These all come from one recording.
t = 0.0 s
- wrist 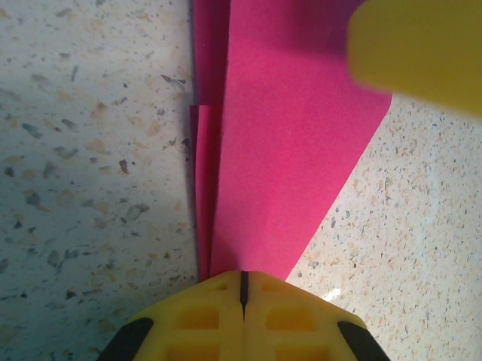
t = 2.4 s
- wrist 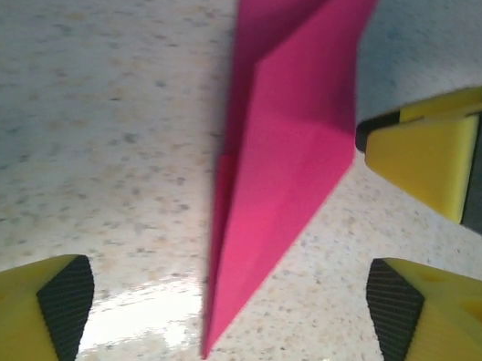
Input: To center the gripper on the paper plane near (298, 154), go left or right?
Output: right
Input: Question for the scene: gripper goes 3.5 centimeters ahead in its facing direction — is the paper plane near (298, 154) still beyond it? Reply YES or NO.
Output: YES
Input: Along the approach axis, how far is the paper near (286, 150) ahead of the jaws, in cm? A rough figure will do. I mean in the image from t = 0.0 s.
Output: 3
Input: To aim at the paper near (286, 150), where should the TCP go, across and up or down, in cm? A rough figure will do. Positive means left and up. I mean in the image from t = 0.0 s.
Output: -1, 4
